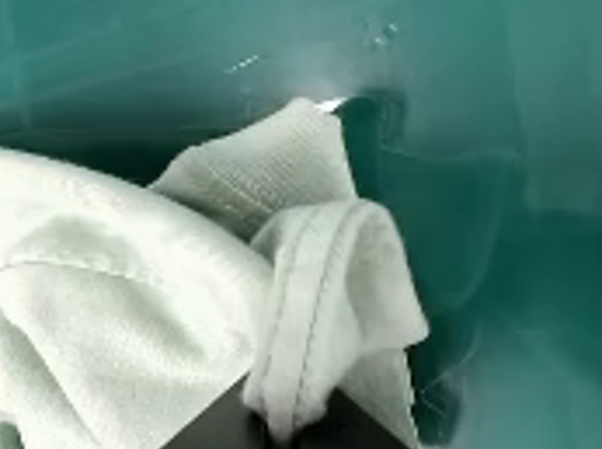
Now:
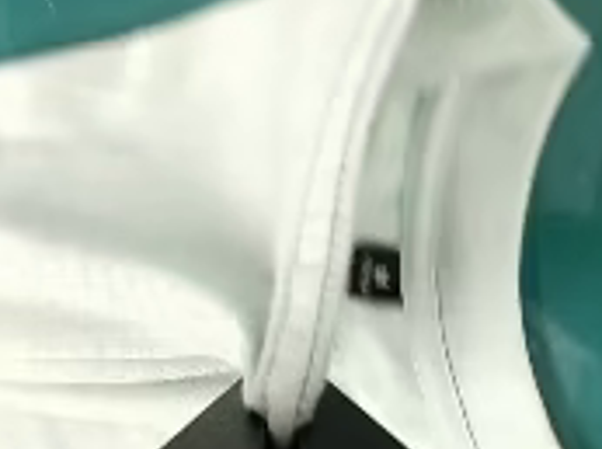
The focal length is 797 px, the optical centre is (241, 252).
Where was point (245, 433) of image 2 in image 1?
on the gripper
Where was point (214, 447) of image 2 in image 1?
on the gripper
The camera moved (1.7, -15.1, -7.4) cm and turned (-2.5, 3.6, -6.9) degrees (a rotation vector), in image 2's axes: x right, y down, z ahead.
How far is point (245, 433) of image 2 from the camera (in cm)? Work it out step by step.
Match in image 1: it moves with the camera, so can't triangulate
Depth ≈ 14.9 cm
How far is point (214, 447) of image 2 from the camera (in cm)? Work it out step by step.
Match in image 1: it moves with the camera, so can't triangulate
Depth ≈ 14.5 cm
